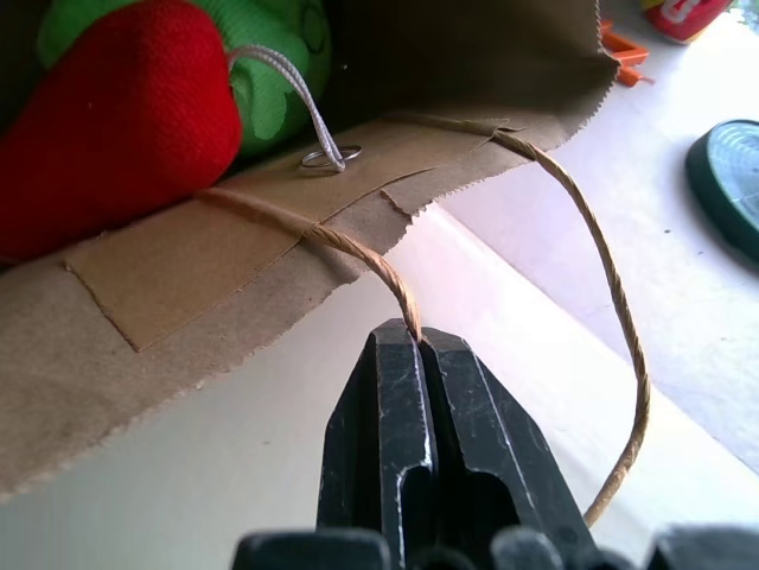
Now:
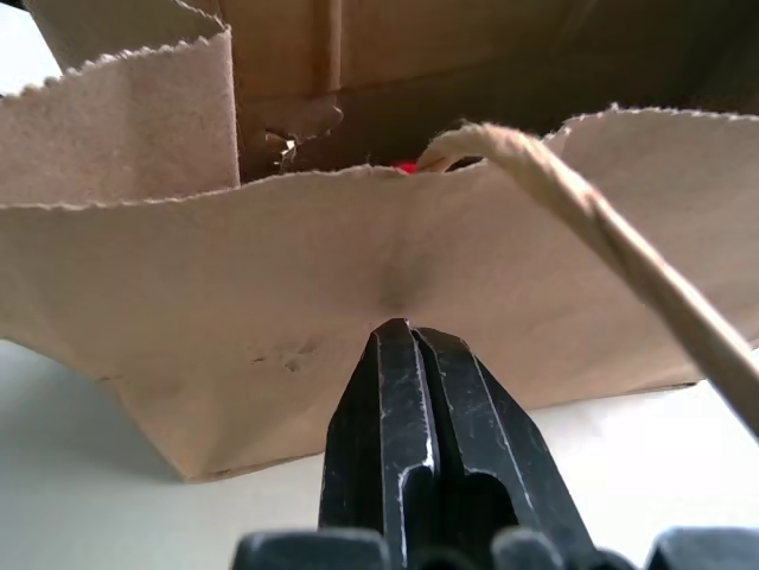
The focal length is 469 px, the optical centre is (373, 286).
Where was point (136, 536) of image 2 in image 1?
out of view
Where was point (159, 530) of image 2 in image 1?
out of view
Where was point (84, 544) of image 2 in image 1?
out of view
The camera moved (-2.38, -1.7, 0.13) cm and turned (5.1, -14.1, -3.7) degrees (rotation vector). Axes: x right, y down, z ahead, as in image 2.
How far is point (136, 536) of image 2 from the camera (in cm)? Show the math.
Same point in image 1: out of view, so can't triangulate
Depth ≈ 14.7 cm
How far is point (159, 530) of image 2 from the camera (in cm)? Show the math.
Same point in image 1: out of view, so can't triangulate
Depth ≈ 14.9 cm
